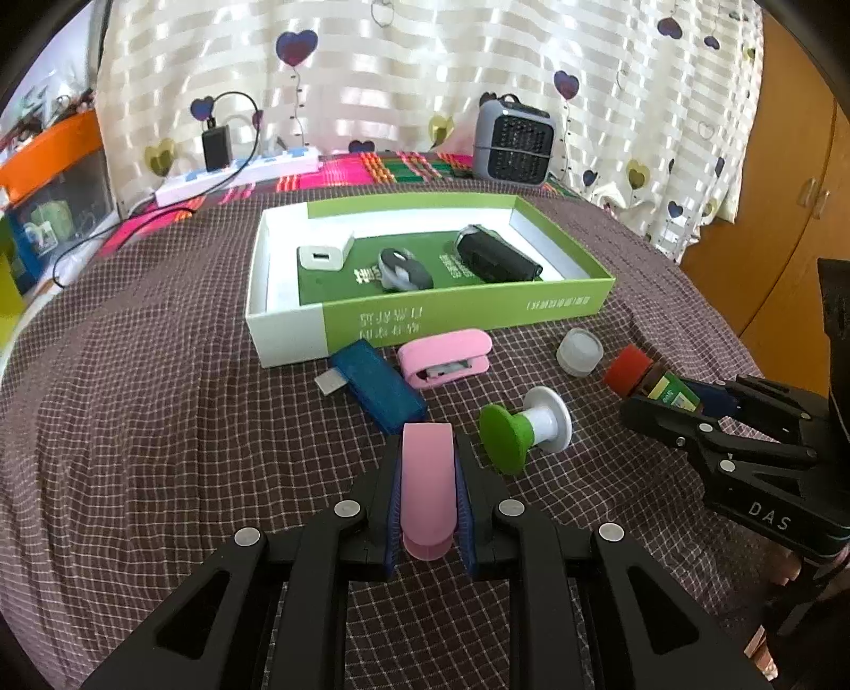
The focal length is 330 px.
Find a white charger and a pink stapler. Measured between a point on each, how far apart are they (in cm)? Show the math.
White charger: at (324, 254), depth ≈ 21.8 cm
Pink stapler: at (447, 358), depth ≈ 16.0 cm
Offset across the image ≈ 11.1 cm
Depth offset = 21.8 − 16.0 = 5.8 cm
Total distance = √(offset across the image² + depth offset²) = √(11.1² + 5.8²) = 12.5 cm
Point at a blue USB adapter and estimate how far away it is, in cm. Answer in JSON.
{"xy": [377, 387], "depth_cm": 15.1}
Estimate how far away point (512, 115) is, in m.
0.33
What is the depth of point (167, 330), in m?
0.18
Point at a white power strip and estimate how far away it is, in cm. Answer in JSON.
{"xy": [245, 177], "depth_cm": 35.8}
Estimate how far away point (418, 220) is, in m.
0.28
